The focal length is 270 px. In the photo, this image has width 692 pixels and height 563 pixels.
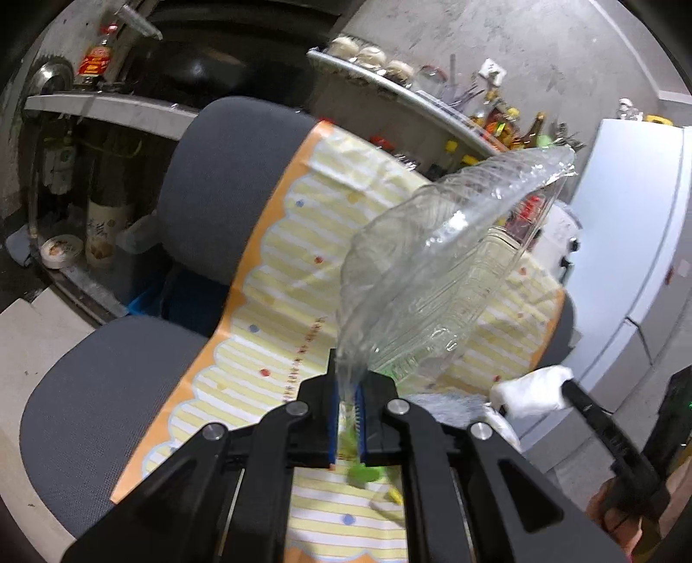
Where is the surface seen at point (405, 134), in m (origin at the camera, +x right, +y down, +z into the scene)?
(0.178, -0.474, 0.691)

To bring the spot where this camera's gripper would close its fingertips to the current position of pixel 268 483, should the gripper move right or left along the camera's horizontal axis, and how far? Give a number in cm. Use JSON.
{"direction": "left", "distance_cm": 1.7}

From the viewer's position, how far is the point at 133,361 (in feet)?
0.820

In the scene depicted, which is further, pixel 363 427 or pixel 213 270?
pixel 213 270

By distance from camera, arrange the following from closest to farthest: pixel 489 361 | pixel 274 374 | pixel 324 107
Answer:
1. pixel 274 374
2. pixel 489 361
3. pixel 324 107

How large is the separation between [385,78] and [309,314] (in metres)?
0.661

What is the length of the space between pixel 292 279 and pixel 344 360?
29.1cm

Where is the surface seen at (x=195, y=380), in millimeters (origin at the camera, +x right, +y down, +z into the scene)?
(-194, 113, 291)

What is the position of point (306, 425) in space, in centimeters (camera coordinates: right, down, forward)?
(-1.2, 4.0, 7.3)

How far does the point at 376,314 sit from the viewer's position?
85 mm

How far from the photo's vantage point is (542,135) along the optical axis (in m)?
0.610

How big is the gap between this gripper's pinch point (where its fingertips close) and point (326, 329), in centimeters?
27.0

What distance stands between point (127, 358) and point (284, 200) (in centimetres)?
29.7

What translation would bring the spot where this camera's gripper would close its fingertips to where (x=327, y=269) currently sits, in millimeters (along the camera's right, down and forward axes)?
(-25, -66, 233)

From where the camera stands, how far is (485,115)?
601 mm

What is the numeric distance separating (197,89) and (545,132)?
1080mm

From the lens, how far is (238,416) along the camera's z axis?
28.2 cm

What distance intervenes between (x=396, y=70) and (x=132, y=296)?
1.033 meters

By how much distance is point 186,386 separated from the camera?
275 mm

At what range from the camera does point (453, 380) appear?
44.2cm

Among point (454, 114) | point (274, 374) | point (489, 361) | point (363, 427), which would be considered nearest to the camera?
point (363, 427)

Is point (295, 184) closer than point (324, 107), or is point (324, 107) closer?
point (295, 184)

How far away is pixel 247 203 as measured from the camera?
0.326m

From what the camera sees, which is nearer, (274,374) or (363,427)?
(363,427)

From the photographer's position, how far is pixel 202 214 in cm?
31.9

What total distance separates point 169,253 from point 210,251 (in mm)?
73

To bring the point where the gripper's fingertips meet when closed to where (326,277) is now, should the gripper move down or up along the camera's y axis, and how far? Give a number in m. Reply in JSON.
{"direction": "up", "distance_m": 0.056}
